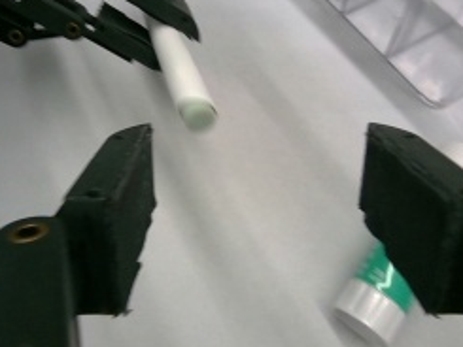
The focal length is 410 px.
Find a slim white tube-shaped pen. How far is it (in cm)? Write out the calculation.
Pixel: (188, 91)
Edges: (166, 77), (193, 64)
Apparent size = sqrt((193 - 166)^2 + (77 - 64)^2) = 30 px
Actual size ≈ 1.2 cm
Distance from the camera = focal length * actual size / apparent size = 410 * 1.2 / 30 = 16.4 cm
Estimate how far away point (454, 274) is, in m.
0.071
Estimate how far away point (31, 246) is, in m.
0.063
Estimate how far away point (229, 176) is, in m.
0.215
